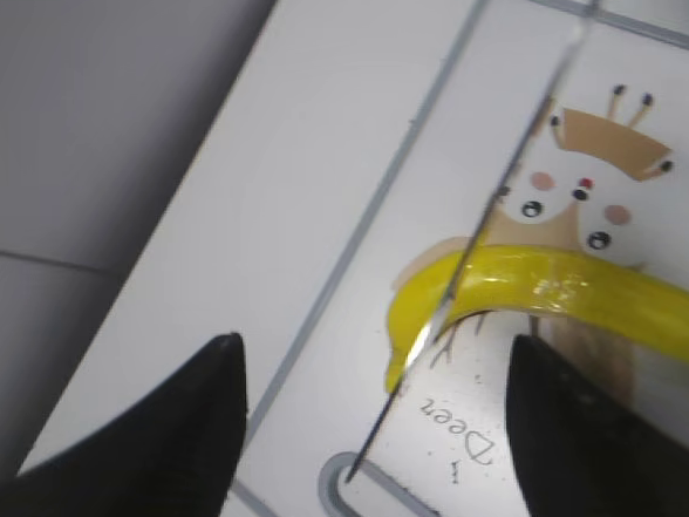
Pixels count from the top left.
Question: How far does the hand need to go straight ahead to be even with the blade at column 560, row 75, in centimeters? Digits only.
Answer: 23.5

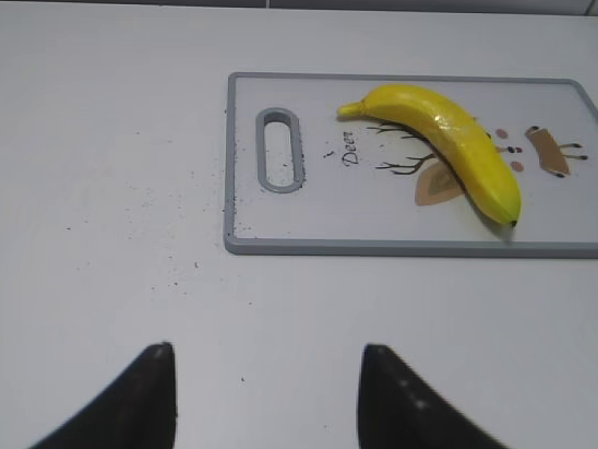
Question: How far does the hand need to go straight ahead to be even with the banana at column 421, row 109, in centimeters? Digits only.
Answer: 38.4

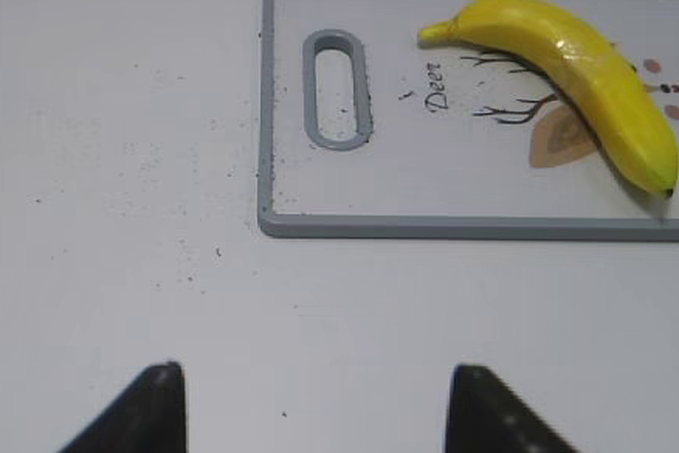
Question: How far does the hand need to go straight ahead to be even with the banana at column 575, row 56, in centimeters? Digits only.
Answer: 36.2

